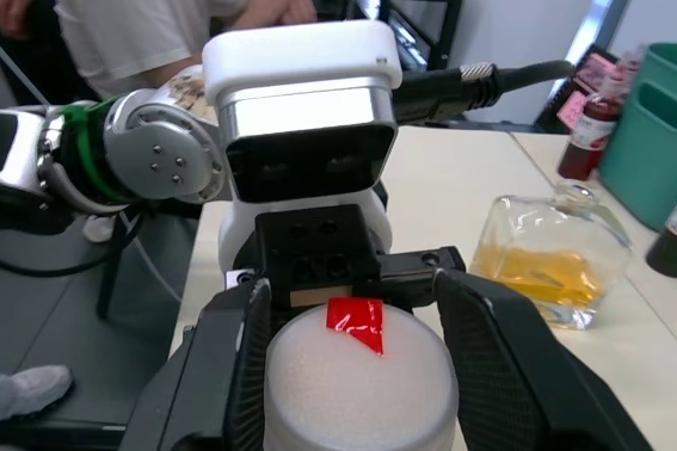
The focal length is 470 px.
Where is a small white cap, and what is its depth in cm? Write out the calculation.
Location: (359, 420)
Edge pixels: (267, 413), (456, 417)
Size in pixels = √((456 − 267)² + (417 − 413)²) = 189 px
Real size ≈ 3.4 cm
Distance from the camera = focal length × real size ÷ size in pixels = 470 × 3.4 ÷ 189 = 8.5 cm
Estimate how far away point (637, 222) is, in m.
0.488
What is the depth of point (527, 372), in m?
0.063
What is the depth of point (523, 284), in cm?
35.4
